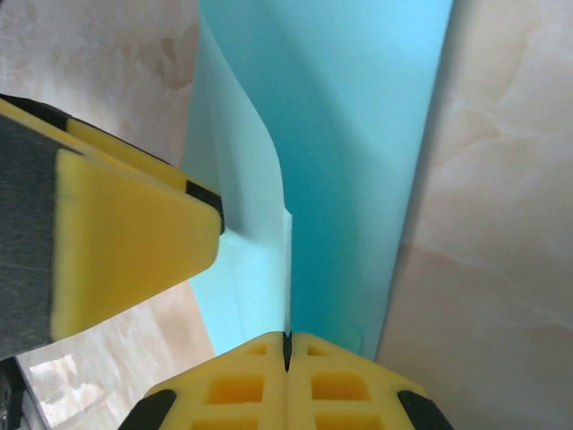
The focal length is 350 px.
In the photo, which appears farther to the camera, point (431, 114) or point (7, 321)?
point (431, 114)

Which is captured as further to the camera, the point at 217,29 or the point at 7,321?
the point at 217,29

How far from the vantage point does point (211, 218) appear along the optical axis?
89mm

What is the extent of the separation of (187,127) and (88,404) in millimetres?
191

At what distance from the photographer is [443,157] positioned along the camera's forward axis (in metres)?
0.08

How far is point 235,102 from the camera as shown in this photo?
123mm

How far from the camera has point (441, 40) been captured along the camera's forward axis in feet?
0.26

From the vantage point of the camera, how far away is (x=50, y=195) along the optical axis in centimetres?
6.1

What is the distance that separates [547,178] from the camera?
0.07 m

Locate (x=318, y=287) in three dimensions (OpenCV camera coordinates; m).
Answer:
(0.009, 0.020, 0.103)

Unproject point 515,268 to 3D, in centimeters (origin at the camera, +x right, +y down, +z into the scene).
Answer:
(4.8, 1.0, 7.4)

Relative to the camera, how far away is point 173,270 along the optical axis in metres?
0.08

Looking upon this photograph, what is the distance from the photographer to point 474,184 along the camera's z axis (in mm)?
78

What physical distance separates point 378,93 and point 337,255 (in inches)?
1.75

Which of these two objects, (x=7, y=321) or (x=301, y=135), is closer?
(x=7, y=321)

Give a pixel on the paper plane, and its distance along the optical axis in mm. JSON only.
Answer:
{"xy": [358, 134], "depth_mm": 94}

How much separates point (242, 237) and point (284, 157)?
32 millimetres
